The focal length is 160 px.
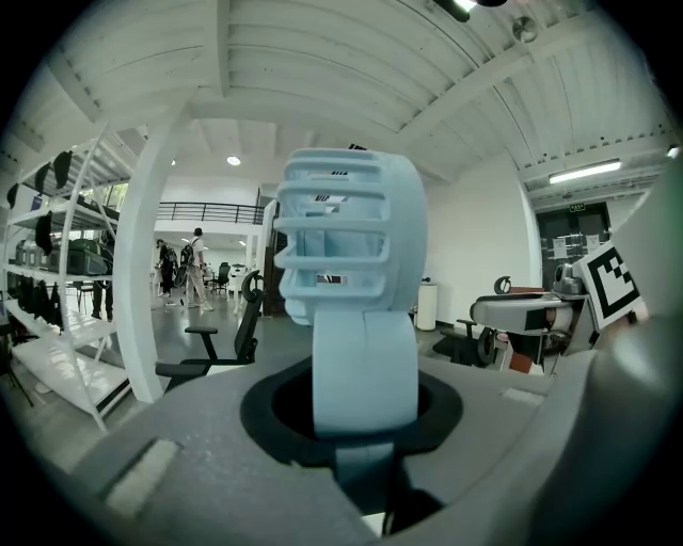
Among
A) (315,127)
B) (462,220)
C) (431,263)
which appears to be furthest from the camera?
(431,263)

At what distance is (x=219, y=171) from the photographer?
15.510 ft

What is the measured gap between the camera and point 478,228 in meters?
1.913

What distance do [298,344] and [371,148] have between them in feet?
8.467

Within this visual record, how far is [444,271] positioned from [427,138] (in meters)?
2.027

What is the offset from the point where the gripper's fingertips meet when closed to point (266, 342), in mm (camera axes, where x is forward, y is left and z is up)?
(1691, 1001, -901)

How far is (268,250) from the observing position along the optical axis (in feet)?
9.427

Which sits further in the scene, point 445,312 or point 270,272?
point 270,272

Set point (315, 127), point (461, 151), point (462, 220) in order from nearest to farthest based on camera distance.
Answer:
point (315, 127) → point (461, 151) → point (462, 220)

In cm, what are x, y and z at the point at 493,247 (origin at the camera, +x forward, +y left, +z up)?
(172.3, -203.1, 26.8)

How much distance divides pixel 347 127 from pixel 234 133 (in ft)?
15.695

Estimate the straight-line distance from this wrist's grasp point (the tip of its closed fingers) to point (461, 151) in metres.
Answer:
2.857

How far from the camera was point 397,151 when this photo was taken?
1696mm

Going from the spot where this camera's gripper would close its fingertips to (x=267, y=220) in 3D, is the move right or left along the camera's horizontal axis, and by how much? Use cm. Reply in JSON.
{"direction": "left", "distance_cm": 151.0}

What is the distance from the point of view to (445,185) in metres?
2.361

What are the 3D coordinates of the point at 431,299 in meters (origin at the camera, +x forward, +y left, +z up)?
(2.281, -1.339, -0.490)

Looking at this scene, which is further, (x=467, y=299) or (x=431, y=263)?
(x=431, y=263)

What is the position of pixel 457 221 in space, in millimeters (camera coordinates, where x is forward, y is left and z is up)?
(2228, -1809, 747)

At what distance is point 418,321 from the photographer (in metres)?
2.366

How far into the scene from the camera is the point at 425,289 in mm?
2326

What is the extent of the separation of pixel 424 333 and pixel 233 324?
3017 millimetres

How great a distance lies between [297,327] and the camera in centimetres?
238.4

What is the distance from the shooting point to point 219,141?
3.585 meters

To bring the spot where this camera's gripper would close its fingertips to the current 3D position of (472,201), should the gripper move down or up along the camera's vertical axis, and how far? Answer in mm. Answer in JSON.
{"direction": "up", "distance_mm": 1072}

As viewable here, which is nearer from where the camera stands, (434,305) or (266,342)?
(266,342)

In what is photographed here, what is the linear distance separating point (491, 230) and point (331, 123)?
2410 mm

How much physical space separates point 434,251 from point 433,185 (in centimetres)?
125.6
